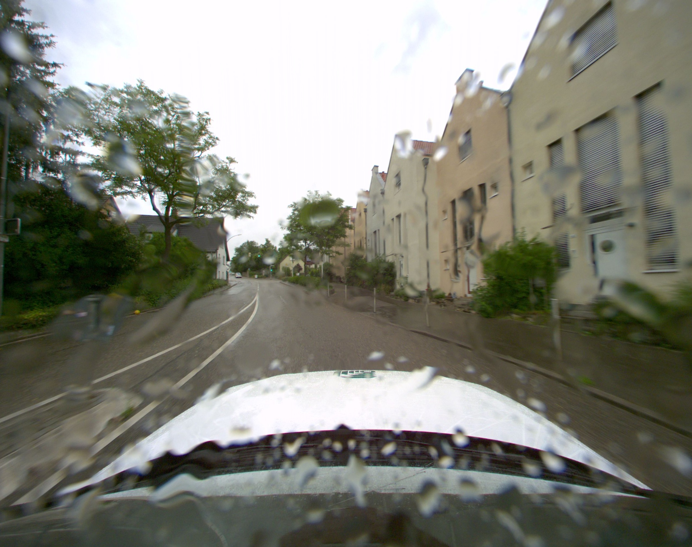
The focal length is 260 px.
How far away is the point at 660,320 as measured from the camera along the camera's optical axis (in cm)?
462

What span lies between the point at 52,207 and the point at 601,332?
64.1 ft

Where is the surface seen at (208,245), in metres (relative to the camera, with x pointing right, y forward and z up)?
(-18.78, 34.09, 3.41)

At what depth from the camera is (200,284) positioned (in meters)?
21.0

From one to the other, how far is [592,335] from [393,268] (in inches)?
502

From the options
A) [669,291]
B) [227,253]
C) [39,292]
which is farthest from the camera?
[227,253]

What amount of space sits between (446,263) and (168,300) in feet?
50.6

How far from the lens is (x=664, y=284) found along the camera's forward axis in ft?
17.8

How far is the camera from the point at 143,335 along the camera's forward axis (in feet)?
23.5

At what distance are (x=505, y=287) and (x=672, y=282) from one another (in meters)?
3.21

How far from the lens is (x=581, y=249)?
7270 mm

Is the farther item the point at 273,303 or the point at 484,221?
the point at 273,303

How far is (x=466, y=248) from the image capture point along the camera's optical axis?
12380 mm

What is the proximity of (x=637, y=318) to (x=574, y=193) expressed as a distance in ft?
13.5

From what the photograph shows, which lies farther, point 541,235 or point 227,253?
point 227,253

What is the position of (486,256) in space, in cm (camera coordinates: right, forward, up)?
(439, 836, 51)

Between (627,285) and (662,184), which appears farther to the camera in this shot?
(627,285)

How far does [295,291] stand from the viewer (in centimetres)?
2219

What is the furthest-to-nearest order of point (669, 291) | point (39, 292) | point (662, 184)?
point (39, 292) → point (662, 184) → point (669, 291)

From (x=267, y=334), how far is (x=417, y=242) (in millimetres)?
9891

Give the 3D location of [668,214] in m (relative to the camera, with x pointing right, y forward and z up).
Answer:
(6.69, 5.44, 1.18)

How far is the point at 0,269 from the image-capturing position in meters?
9.47

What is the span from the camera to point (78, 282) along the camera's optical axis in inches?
523
